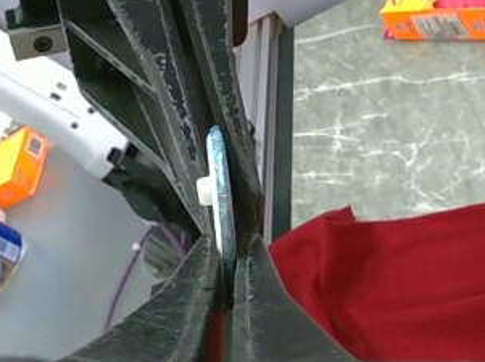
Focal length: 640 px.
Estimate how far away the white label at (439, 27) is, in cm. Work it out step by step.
Physical span ~ 4.4 cm
Edges: (418, 27), (464, 27)
Span in the image = 464 - 418 = 46 px
Depth = focal length * physical span / span in the image = 640 * 4.4 / 46 = 61.2 cm
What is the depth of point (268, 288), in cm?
10.7
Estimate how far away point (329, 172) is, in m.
0.587
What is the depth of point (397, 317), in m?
0.447
